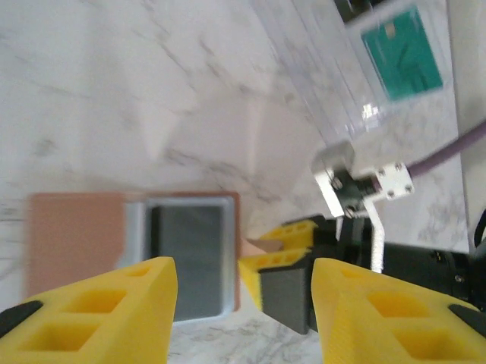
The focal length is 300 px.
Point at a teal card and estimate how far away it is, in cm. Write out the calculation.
Pixel: (397, 45)
Opposite edges: (388, 21), (414, 94)
Apparent span = sqrt((414 - 388)^2 + (94 - 21)^2) = 77 px
Actual span: about 8.1 cm
Distance from the camera = focal length * actual span / apparent span = 300 * 8.1 / 77 = 31.6 cm
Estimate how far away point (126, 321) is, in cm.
5.9
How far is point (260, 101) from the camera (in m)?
0.291
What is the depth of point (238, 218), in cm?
26.7
